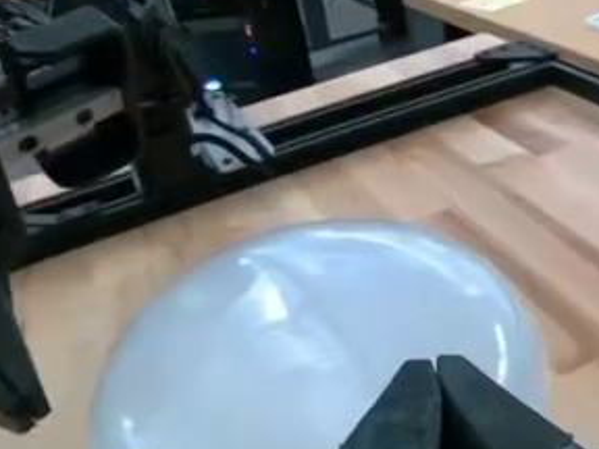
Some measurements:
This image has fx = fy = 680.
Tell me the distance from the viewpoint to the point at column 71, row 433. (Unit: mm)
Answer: 376 millimetres
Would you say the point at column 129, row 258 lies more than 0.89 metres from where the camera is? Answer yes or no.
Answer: no
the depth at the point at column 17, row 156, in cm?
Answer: 21.9 centimetres
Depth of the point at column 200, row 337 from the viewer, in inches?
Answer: 5.9 inches
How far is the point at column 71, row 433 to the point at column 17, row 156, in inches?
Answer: 8.3 inches
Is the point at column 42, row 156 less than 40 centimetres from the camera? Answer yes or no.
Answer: yes
